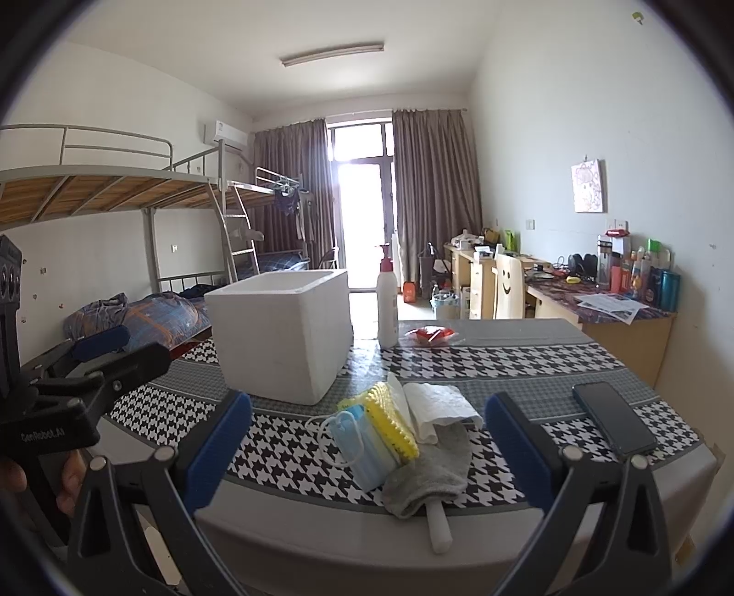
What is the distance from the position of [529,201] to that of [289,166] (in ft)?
10.854

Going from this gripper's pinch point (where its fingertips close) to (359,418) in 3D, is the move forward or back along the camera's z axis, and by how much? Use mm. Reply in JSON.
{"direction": "forward", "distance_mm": 86}

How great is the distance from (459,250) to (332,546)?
9.217 feet

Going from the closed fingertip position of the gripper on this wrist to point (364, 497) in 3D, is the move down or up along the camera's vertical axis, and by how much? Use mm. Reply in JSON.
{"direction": "down", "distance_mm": 134}

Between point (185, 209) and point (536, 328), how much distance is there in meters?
3.356

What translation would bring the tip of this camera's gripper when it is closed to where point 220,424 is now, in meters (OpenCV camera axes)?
(-0.051, 0.002, -0.048)

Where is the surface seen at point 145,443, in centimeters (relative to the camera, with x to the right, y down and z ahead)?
(-29.7, 17.6, 25.6)

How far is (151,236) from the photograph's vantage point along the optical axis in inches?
81.04

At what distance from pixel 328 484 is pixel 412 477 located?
0.084 meters

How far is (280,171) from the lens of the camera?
3.725 metres

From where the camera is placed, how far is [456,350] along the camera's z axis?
1.668ft

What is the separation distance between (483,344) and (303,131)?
13.892 feet

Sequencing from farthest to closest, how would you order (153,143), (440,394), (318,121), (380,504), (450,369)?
(318,121) → (153,143) → (450,369) → (440,394) → (380,504)

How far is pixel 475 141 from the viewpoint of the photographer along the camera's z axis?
126.20 inches

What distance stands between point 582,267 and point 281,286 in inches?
52.35

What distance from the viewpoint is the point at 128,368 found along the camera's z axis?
0.322 feet

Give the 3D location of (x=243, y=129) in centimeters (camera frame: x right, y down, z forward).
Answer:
(-191.9, -283.7, 336.0)

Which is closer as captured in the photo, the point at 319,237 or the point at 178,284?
the point at 178,284

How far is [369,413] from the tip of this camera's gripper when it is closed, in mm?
105

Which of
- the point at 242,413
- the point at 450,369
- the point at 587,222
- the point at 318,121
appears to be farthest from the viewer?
the point at 318,121

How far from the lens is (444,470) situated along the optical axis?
213mm

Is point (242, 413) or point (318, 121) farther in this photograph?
point (318, 121)

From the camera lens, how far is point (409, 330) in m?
0.623

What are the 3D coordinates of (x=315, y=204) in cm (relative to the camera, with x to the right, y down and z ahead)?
(-75.1, -154.8, 377.8)

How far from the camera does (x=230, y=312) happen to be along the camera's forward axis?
0.353 m

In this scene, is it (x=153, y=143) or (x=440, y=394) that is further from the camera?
(x=153, y=143)

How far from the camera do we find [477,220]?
3.552 metres
